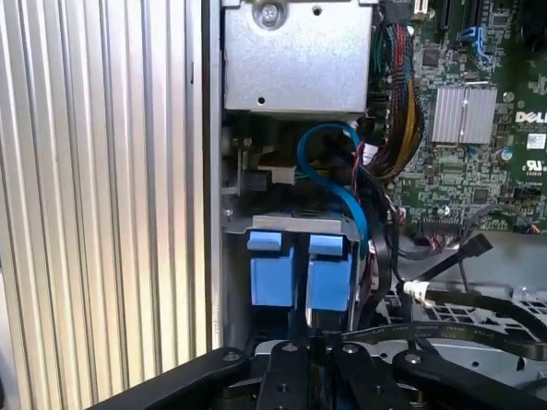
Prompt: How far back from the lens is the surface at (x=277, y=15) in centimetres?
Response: About 15.5 centimetres.

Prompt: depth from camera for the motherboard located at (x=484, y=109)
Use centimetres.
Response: About 26.8 centimetres.

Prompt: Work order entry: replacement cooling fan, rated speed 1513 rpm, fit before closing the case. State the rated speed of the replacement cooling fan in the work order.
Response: 1513 rpm

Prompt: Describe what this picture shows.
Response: A black gripper reaches toward the inside of an opened Dell computer, with a circuit board, bundled cables, a metal box and blue plastic parts beside a ridged metal panel.

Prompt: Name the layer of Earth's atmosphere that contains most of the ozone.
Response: The stratosphere

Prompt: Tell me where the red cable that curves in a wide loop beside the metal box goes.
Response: That looping cable is blue, not red; it runs down beside the blue plastic parts.

